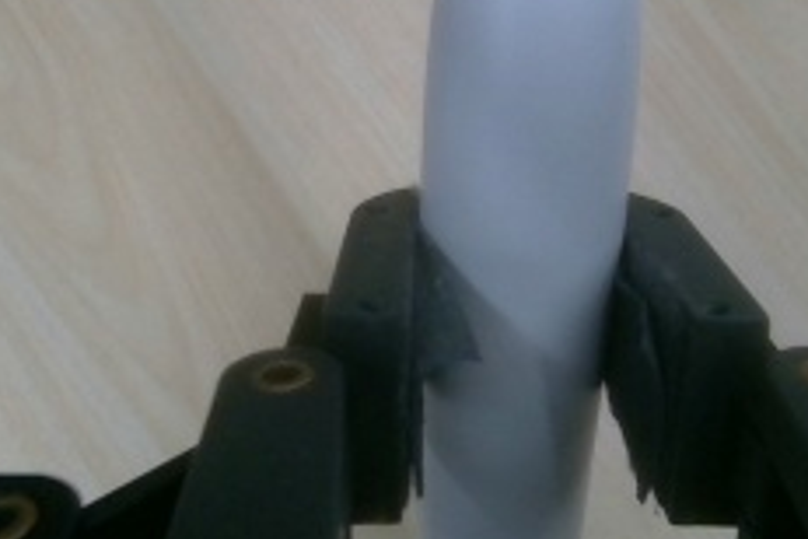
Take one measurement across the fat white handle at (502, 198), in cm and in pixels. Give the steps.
Physical span ≈ 2.3 cm
Endpoints: (420, 194), (622, 204)
Apparent span = √((622 - 420)² + (204 - 194)²) = 202 px
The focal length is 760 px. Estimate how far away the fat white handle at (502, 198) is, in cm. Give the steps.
Depth = focal length · physical span / apparent span = 760 · 2.3 / 202 = 8.7 cm
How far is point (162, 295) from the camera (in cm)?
19.7
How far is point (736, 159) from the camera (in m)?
0.211
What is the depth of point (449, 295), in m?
0.089
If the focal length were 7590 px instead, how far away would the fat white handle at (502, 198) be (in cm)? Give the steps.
Depth = focal length · physical span / apparent span = 7590 · 2.3 / 202 = 86.4 cm
